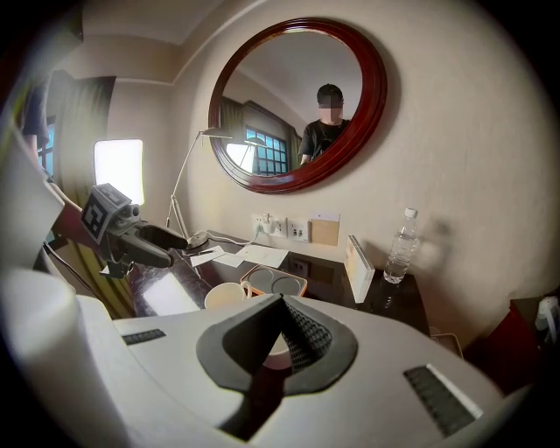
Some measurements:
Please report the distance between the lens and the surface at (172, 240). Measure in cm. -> 23.0
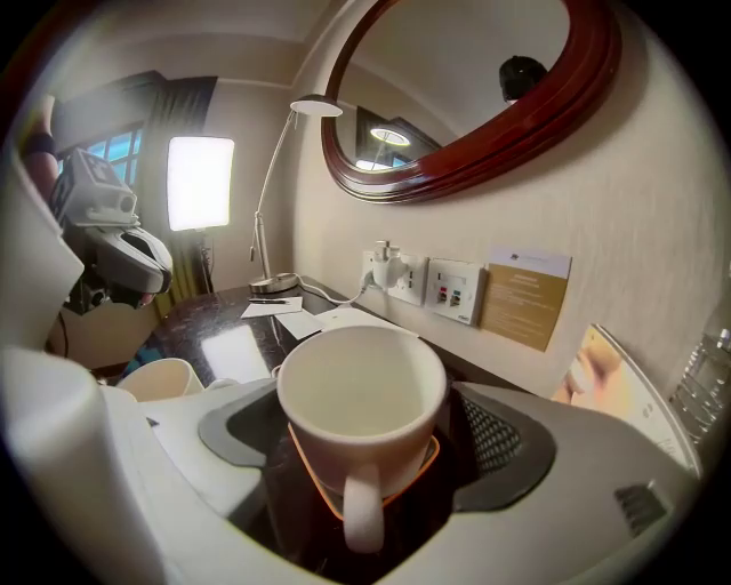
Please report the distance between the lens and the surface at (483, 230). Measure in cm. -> 19.9
